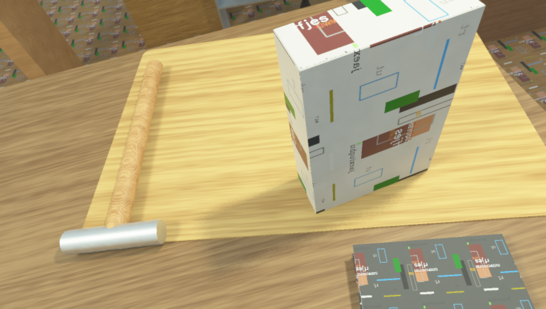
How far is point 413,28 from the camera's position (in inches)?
9.33

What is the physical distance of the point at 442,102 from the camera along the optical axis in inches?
12.17

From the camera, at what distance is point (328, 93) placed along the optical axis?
9.96 inches

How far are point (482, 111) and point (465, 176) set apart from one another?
104 millimetres

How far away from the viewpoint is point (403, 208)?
376 mm

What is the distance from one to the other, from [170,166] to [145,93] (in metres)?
0.13

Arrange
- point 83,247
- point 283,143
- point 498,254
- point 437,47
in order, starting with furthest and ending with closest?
point 283,143
point 83,247
point 498,254
point 437,47

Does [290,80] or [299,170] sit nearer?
[290,80]

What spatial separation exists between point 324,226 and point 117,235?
0.729ft

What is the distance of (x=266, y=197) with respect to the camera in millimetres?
410

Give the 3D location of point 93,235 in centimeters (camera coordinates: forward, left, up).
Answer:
(38.3, 19.4, -8.8)

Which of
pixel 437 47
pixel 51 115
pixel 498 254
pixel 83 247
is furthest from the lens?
pixel 51 115

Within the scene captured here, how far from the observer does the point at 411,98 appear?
290 mm

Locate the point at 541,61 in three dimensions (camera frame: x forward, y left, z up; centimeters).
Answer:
(157.1, -119.4, 41.4)

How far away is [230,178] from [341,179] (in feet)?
0.48

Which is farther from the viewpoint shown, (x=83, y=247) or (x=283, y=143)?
(x=283, y=143)

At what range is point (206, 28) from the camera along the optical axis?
2082 mm

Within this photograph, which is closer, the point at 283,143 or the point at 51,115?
the point at 283,143

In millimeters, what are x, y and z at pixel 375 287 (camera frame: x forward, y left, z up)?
(313, -90, -118)

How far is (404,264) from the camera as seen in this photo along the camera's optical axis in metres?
0.32

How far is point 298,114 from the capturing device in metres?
0.28

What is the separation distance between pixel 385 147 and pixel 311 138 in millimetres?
88

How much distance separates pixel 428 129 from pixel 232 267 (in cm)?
23.9
